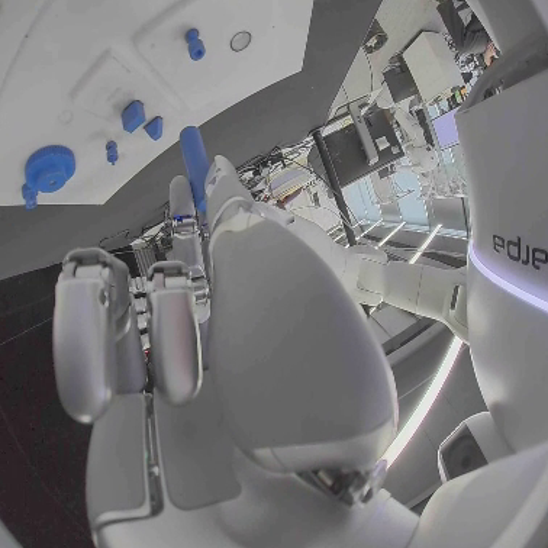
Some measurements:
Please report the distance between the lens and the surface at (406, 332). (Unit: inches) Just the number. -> 115.1
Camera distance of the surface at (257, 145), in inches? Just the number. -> 17.3
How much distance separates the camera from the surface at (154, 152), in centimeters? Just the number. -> 23.3
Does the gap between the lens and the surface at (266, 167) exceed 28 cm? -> Yes.
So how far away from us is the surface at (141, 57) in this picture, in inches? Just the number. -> 3.6
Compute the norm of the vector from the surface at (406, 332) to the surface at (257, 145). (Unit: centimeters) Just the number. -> 356.8
